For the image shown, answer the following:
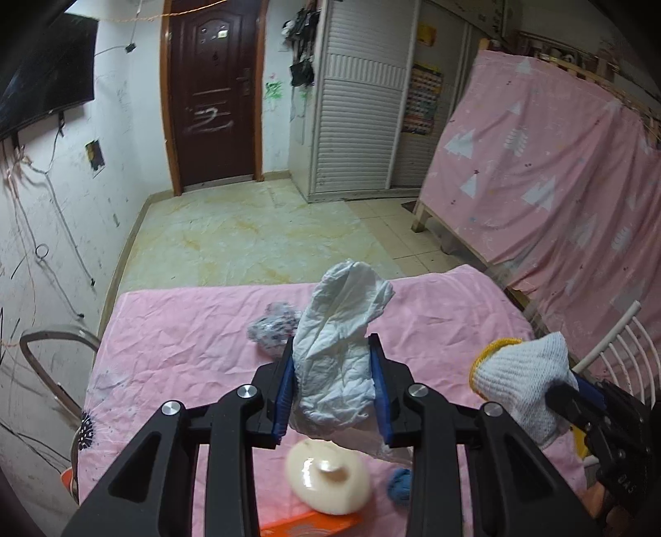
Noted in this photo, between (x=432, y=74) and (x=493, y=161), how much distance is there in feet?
3.79

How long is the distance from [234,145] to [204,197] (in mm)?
562

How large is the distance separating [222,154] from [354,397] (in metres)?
2.52

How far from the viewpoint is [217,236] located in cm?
162.4

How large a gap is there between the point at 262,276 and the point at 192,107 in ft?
5.66

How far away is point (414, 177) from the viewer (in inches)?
89.11

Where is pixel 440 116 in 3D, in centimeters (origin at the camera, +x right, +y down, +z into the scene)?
(101.3, -154.3, 185.4)

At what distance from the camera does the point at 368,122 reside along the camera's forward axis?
5.535ft

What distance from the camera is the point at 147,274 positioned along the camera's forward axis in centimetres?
130.0

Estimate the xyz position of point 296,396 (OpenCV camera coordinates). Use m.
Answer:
(-0.015, 0.048, 0.097)

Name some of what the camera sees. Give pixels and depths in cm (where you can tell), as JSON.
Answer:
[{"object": "cream round lid", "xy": [329, 477]}, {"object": "crumpled white paper wad", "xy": [337, 350], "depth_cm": 10.1}, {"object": "small printed wrapper ball", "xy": [270, 328], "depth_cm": 23.8}, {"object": "orange packet", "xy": [306, 524]}, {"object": "blue scrap", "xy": [399, 487], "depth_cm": 14.9}, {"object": "pink desk", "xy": [173, 338], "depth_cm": 24.2}]

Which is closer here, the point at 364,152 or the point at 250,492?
the point at 250,492

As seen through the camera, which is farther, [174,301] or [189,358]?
[174,301]

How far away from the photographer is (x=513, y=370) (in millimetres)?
126

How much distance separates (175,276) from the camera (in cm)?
132.3

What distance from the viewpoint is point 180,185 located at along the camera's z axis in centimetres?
199.6

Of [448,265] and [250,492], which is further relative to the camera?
[448,265]

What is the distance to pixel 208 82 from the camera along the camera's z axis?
4.860 ft
